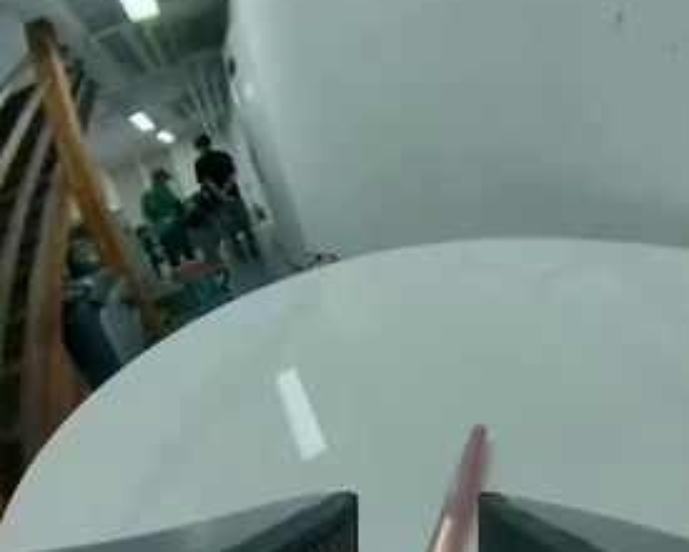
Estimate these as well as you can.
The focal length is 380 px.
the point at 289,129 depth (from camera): 2.030m
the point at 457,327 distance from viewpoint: 0.280m
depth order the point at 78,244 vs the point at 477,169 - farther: The point at 78,244
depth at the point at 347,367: 0.279m
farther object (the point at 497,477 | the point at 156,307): The point at 156,307
